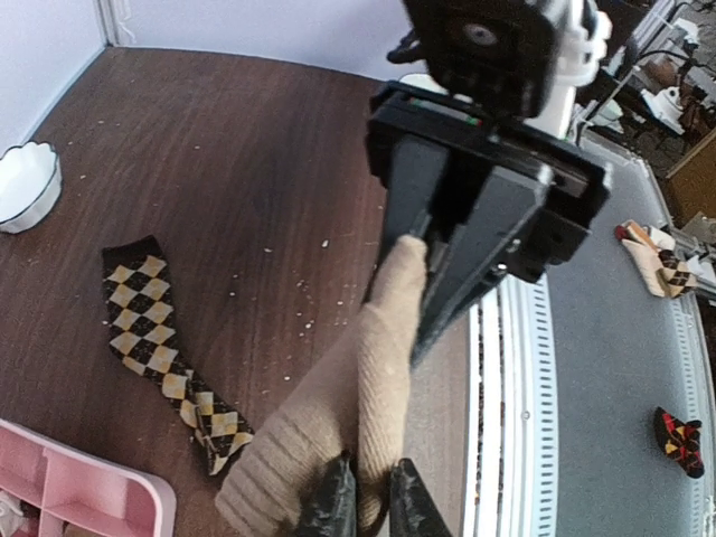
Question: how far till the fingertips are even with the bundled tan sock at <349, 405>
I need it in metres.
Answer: 0.012m

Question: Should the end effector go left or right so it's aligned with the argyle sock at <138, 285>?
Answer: left

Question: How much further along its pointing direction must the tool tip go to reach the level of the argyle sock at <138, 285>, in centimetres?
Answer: 26.2cm

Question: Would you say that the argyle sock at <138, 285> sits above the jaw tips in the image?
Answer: yes

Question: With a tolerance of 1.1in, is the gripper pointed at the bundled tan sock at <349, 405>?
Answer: yes

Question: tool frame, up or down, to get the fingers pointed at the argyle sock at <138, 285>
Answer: down

